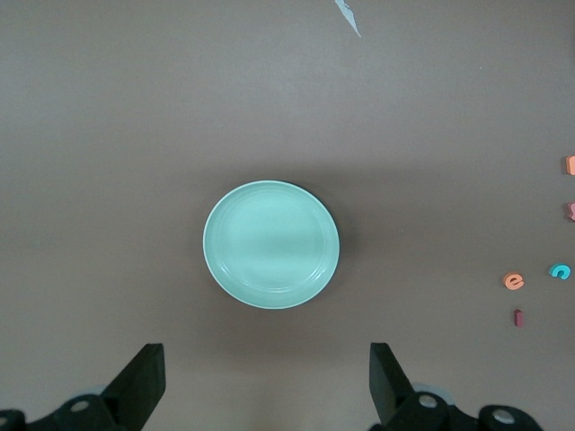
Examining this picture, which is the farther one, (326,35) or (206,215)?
(206,215)

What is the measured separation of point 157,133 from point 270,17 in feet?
0.713

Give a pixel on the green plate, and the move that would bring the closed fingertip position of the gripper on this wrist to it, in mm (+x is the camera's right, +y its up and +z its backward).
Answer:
(270, 245), offset (-19, 23, -356)

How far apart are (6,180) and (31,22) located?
0.745 ft

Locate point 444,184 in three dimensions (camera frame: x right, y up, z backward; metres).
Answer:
(0.216, 0.049, -0.486)

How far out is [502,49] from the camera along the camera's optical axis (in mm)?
435

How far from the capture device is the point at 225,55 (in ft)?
1.496

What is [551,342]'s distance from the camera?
54.5 cm

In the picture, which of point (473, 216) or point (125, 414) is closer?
point (125, 414)

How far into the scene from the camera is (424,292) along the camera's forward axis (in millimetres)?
533

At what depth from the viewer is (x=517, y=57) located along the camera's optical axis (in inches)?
17.19

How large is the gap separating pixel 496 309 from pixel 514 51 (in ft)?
1.203

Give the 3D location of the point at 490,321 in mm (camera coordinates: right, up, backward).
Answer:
(314, -161, -541)

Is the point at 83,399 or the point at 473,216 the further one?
the point at 473,216

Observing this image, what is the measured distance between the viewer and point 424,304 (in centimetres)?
53.9

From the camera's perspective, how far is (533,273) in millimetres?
515

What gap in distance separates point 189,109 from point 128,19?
5.33 inches

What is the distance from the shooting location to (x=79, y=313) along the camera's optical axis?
580 millimetres
